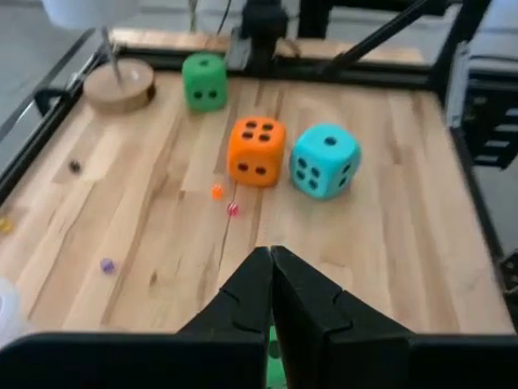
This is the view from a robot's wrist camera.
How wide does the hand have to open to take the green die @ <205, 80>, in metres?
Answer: 0.080m.
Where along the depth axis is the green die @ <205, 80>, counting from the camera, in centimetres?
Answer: 63.7cm.
